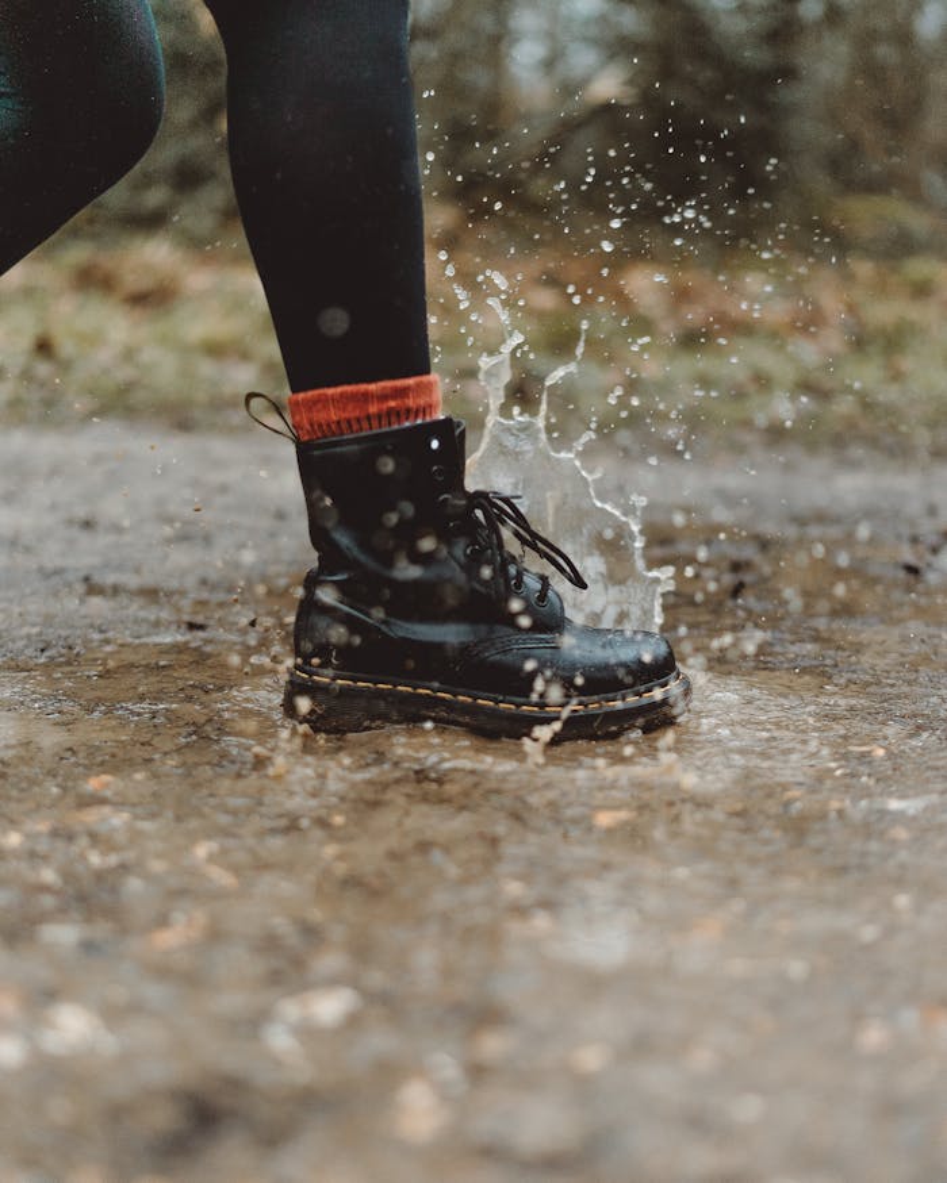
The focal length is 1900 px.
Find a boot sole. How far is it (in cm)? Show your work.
Position in the image: (474, 709)
Edges: (283, 701), (685, 709)
Span in pixels = sqrt((685 - 283)**2 + (709 - 701)**2) = 402 px
Real span ~ 28.0 cm
Depth = focal length * real span / span in pixels = 1900 * 28.0 / 402 = 132.3 cm
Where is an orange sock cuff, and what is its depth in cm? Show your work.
Position in the image: (364, 406)
Edges: (290, 418), (440, 395)
Span in pixels = sqrt((440 - 290)**2 + (418 - 395)**2) = 152 px
Real span ~ 10.3 cm
Depth = focal length * real span / span in pixels = 1900 * 10.3 / 152 = 128.8 cm
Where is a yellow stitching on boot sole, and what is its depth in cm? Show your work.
Position in the image: (487, 702)
Edges: (292, 672), (679, 683)
Span in pixels = sqrt((679 - 292)**2 + (683 - 672)**2) = 387 px
Real span ~ 27.3 cm
Depth = focal length * real span / span in pixels = 1900 * 27.3 / 387 = 134.0 cm
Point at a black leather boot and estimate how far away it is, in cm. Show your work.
Position in the image: (449, 607)
Edges: (255, 417), (656, 725)
Span in pixels = sqrt((656 - 255)**2 + (725 - 417)**2) = 506 px
Real span ~ 35.3 cm
Depth = focal length * real span / span in pixels = 1900 * 35.3 / 506 = 132.5 cm
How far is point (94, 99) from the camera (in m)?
1.347
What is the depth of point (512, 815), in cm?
116.5
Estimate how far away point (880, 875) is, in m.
1.091
